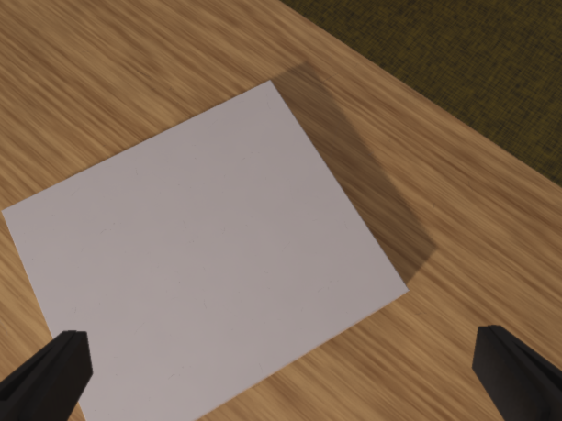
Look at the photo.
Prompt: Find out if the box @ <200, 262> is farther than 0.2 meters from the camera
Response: Yes.

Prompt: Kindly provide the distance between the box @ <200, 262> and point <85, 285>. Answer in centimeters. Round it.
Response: About 7 centimeters apart.

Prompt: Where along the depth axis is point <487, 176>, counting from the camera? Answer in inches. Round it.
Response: Somewhere near 15 inches.

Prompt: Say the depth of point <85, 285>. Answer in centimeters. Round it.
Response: It's about 29 centimeters away.

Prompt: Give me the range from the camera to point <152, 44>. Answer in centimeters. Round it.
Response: I'd estimate 41 centimeters.

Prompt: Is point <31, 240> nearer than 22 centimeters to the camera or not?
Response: No.

